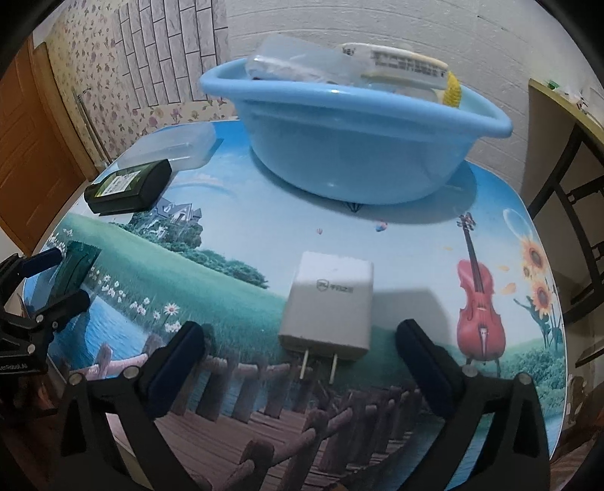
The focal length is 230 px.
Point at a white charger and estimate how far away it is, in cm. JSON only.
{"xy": [327, 302], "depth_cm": 9.8}
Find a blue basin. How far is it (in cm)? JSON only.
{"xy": [351, 151], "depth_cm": 11.2}
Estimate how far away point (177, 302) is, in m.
0.124
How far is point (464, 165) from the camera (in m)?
0.218
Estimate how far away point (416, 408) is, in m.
0.086
